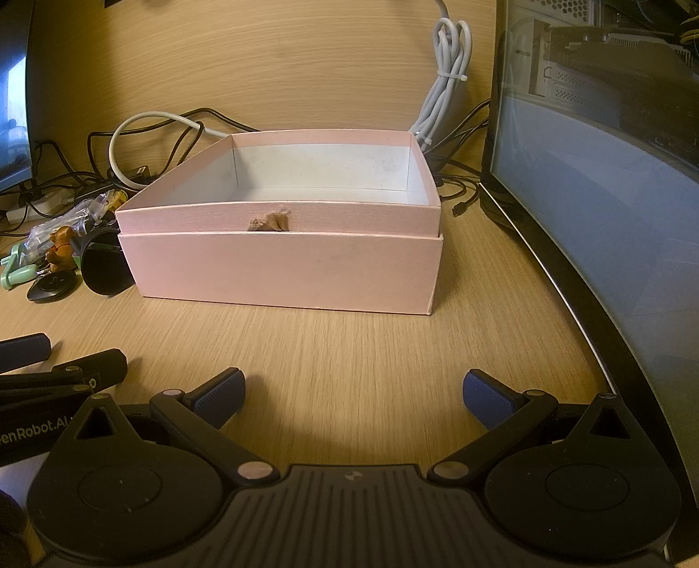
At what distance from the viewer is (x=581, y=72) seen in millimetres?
136

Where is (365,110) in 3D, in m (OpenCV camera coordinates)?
(0.019, -0.205, 0.358)

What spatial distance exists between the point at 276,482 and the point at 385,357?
12.2cm

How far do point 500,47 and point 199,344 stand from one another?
0.345m

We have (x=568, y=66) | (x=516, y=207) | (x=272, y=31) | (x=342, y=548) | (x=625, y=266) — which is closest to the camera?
(x=342, y=548)

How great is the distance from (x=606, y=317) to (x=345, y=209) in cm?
14.3

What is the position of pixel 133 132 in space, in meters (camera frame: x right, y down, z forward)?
(-0.298, -0.212, 0.358)

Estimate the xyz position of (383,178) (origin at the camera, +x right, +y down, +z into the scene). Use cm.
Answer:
(3.5, -11.0, 33.6)

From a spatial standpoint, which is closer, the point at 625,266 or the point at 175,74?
the point at 625,266

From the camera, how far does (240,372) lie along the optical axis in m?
0.130

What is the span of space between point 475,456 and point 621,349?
0.117 metres

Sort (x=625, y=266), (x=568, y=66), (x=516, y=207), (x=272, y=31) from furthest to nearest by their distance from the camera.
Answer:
(x=272, y=31), (x=516, y=207), (x=568, y=66), (x=625, y=266)

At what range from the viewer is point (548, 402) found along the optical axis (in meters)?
0.079

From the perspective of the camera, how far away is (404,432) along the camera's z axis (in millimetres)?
134

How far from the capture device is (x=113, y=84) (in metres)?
0.324

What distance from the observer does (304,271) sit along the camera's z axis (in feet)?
0.593

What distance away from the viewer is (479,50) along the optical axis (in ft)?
0.971

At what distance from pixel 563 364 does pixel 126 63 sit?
1.887 feet

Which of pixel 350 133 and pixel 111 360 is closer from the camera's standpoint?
pixel 111 360

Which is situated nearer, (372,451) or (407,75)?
(372,451)

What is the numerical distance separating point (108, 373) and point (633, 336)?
249 mm

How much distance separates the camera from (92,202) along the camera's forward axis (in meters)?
0.268

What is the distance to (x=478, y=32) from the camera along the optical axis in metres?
0.283
